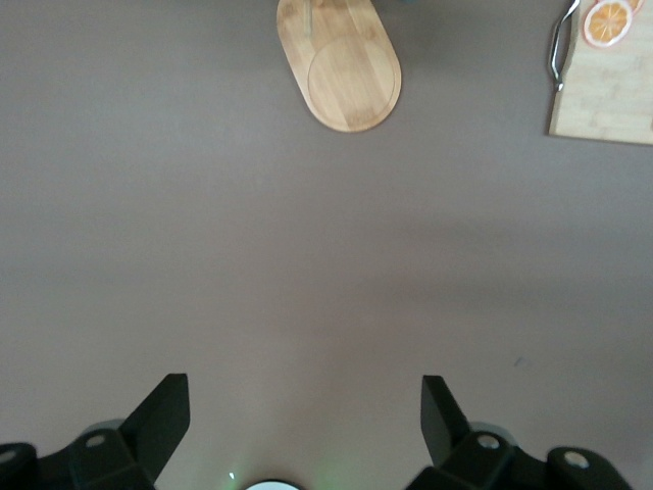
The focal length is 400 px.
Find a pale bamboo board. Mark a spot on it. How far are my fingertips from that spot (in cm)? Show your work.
Where the fingertips would meet: pixel (304, 398), depth ≈ 16.4 cm
Pale bamboo board: pixel (339, 50), depth ≈ 53.8 cm
Ahead = object depth − fingertip depth = 53.8 − 16.4 = 37.4 cm
Right of the fingertips ≈ 2.3 cm
Down from the fingertips ≈ -33.4 cm
Straight-line distance = √(ahead² + right² + down²) = √(37.4² + 2.3² + (-33.4)²) = 50.2 cm
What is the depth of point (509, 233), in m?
0.592
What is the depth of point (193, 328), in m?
0.631
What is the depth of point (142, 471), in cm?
8.8
